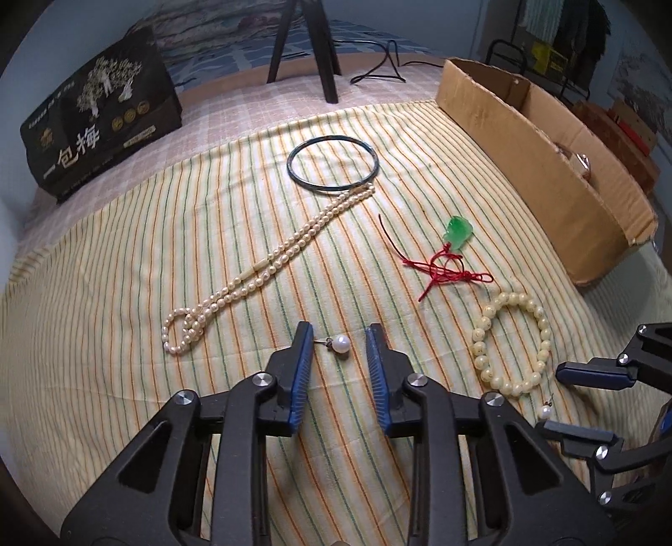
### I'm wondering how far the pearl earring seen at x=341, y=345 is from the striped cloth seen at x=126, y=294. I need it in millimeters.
about 146 mm

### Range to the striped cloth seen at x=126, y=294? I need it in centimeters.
about 13.1 cm

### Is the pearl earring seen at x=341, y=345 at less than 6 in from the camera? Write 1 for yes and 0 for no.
1

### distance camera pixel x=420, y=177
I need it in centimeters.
about 18.0 cm

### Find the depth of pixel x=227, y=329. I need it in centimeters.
about 12.4 cm

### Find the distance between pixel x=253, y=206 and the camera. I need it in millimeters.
about 166 mm

